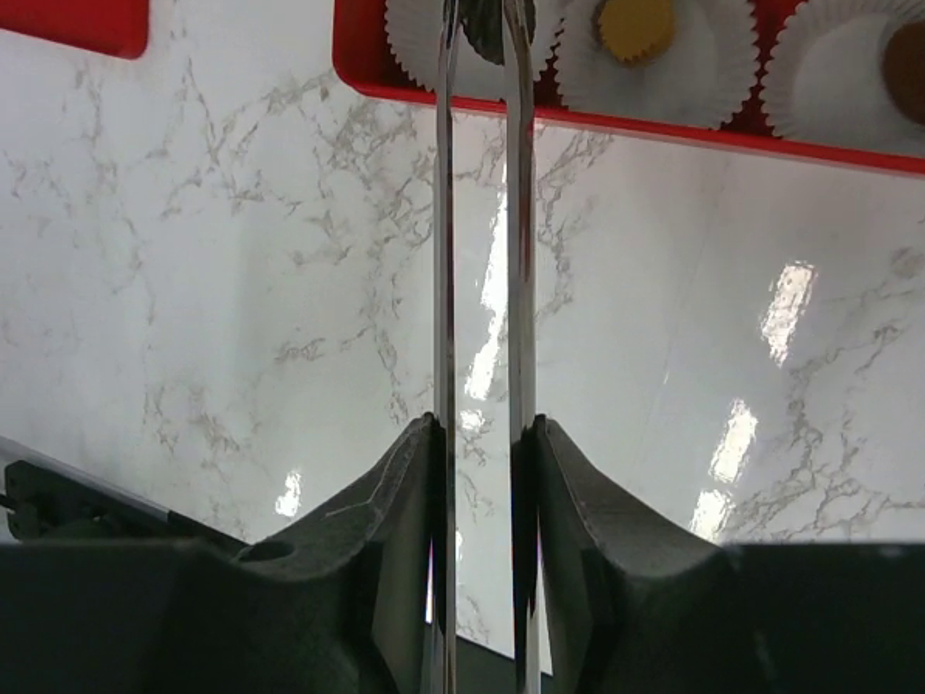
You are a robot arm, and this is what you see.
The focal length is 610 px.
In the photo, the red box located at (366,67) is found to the left of the gripper.
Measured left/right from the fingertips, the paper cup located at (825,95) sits 13.4 cm to the right.
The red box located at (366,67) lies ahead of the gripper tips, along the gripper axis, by 17.5 cm.
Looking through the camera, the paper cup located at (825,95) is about 23.7 cm away.
